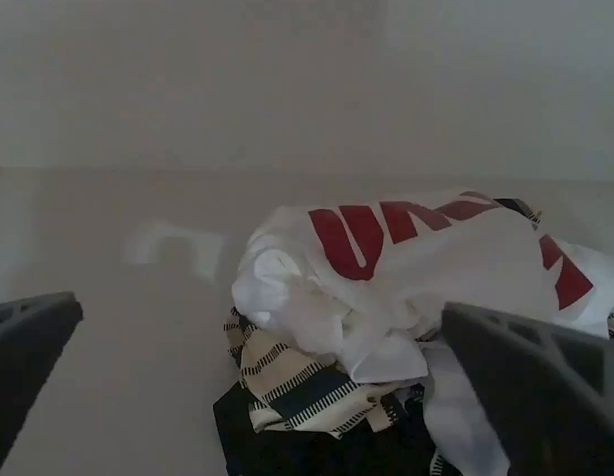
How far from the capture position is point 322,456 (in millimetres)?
287

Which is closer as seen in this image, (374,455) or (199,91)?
(374,455)

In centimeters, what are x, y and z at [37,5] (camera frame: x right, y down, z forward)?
(-31.8, -26.9, 57.8)

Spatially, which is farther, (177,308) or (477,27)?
(477,27)

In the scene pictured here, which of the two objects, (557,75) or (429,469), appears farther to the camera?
(557,75)

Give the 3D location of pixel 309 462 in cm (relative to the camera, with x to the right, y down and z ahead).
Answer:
(0.2, 11.5, 28.6)

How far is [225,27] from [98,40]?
0.512ft

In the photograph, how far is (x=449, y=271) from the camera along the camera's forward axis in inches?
11.45

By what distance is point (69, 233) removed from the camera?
543 mm

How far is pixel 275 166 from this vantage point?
2.341 feet

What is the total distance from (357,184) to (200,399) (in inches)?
16.08

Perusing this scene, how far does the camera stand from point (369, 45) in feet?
2.131

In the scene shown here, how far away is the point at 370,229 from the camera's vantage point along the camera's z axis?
31.5 cm

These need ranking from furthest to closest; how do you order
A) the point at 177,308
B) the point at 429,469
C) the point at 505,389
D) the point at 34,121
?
the point at 34,121 → the point at 177,308 → the point at 429,469 → the point at 505,389

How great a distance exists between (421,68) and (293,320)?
18.53 inches

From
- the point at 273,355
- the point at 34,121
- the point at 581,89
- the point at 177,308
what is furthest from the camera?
the point at 581,89

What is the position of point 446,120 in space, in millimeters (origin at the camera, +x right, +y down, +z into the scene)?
(187, -150, 709)

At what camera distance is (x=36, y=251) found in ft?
1.654

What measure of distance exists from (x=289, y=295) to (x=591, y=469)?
0.236 meters

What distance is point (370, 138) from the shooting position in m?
0.708

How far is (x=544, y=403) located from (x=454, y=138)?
0.675m

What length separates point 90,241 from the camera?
0.530 meters

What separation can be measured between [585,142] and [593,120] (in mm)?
33
